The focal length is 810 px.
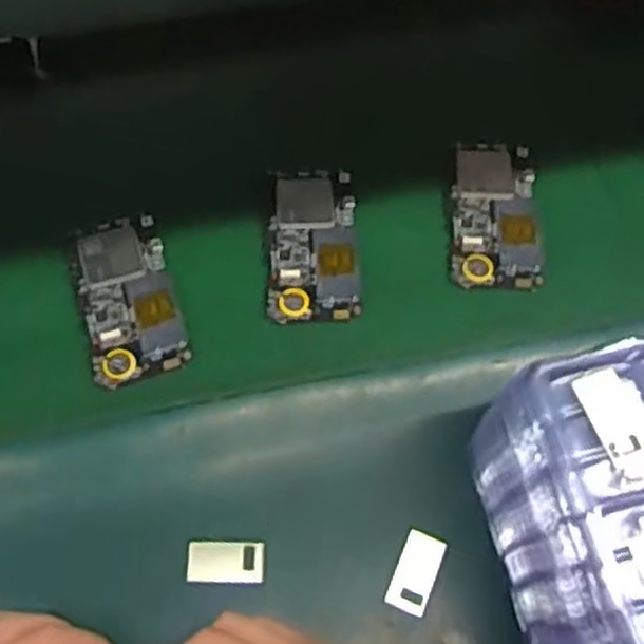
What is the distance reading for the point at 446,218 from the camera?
0.602 m

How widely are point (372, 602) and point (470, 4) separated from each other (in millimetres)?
489

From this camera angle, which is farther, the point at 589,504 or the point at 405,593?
the point at 405,593

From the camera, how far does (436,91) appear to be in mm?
667

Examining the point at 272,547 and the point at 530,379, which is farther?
the point at 272,547

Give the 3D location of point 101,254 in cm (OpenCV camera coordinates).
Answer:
(-15.5, -4.7, 56.5)

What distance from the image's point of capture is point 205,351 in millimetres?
541

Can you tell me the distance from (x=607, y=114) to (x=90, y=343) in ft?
1.431

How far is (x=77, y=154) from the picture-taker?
2.124 ft

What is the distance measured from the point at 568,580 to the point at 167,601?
0.760 ft

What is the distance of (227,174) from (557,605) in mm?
425

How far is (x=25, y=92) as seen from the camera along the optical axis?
0.639 m

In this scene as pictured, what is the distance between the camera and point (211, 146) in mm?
673

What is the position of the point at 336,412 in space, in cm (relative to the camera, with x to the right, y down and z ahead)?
(0.9, 5.6, 51.4)

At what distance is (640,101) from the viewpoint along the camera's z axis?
2.126 ft

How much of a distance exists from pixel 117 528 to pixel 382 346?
20.3cm

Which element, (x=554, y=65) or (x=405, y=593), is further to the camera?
(x=554, y=65)

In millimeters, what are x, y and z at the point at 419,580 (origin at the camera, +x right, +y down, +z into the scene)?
(57, 151, 488)

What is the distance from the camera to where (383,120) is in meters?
0.669

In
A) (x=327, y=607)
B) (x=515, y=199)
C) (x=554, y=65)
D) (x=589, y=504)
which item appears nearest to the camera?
(x=589, y=504)

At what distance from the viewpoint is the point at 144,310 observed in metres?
0.549

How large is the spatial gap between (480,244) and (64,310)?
29.7 cm

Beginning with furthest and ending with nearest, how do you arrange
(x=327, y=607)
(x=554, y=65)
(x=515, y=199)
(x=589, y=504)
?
(x=554, y=65) > (x=515, y=199) > (x=327, y=607) > (x=589, y=504)
